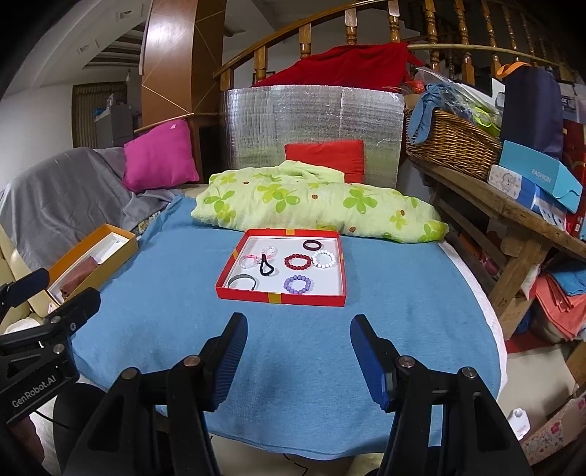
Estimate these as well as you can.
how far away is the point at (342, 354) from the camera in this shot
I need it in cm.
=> about 34 centimetres
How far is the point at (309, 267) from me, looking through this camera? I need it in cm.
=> about 53 centimetres
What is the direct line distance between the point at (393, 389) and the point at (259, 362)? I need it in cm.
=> about 31 centimetres
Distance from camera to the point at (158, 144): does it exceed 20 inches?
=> yep
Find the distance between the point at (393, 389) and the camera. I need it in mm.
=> about 67 millimetres
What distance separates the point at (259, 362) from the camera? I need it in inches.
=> about 13 inches
